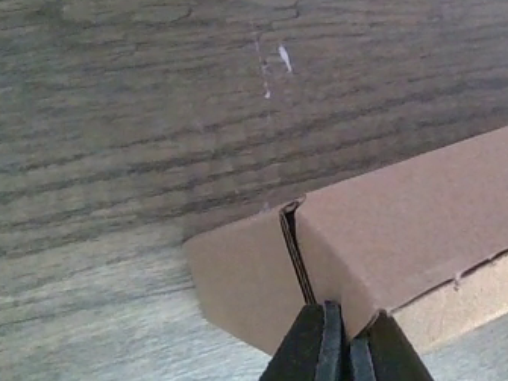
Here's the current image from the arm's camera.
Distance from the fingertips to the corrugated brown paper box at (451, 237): 1 inch.
